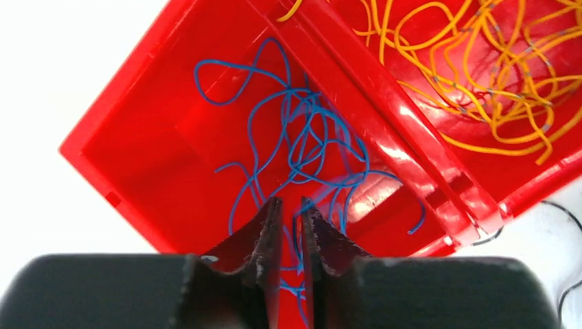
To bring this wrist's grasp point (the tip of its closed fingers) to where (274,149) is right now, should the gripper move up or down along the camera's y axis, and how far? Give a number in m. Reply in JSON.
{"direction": "up", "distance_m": 0.031}

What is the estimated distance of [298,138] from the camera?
7.64 inches

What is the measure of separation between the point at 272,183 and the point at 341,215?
0.170ft

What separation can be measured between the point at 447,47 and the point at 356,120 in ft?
0.272

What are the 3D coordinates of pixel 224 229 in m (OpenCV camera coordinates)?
(-0.046, 0.041, 0.197)

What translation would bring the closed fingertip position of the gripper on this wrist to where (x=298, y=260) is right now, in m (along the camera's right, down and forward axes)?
(0.004, 0.045, 0.053)

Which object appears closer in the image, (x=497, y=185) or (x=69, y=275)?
(x=69, y=275)

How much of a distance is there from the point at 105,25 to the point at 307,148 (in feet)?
0.534

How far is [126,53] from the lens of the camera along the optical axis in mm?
204

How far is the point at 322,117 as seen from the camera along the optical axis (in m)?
0.188

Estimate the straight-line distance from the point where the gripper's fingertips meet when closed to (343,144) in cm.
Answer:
6.2

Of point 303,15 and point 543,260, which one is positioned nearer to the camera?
point 303,15

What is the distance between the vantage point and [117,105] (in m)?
0.132

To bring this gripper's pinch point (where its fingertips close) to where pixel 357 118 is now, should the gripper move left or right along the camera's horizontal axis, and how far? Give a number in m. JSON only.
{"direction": "right", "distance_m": 0.028}

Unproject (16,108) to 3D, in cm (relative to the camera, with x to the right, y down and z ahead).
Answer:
(-22.3, -4.7, 23.5)

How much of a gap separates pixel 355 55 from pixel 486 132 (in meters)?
0.102

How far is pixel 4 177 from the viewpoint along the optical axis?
25.8cm

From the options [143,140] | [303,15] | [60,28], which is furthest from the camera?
[60,28]

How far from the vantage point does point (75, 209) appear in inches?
9.89

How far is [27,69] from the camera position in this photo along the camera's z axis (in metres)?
0.224

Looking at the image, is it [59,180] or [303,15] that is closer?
[303,15]

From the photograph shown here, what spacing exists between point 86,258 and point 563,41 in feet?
0.709

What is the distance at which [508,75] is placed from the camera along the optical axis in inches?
6.35

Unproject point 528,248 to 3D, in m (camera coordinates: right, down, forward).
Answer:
(0.148, 0.051, 0.186)

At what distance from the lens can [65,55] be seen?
214mm

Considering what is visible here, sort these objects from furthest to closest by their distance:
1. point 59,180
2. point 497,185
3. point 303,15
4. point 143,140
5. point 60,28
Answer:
1. point 59,180
2. point 60,28
3. point 143,140
4. point 497,185
5. point 303,15

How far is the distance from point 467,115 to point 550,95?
1.65 inches
